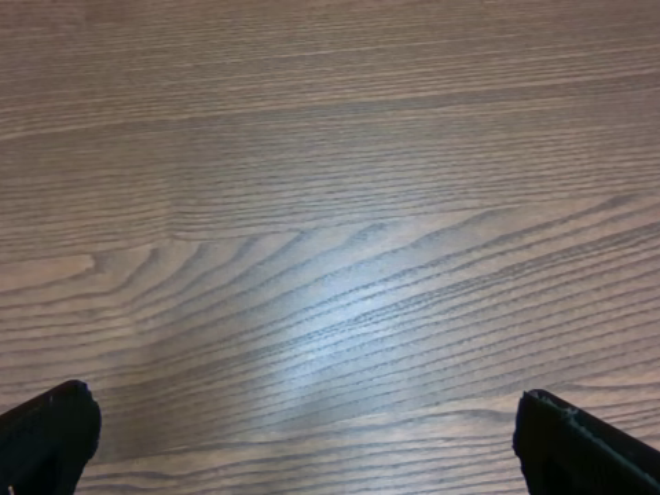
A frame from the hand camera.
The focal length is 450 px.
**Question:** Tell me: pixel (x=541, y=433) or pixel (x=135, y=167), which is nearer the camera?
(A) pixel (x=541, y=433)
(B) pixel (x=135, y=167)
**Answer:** A

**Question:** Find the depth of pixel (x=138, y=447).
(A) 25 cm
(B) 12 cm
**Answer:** A

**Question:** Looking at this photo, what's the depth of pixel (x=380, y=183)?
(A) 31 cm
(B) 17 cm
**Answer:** A

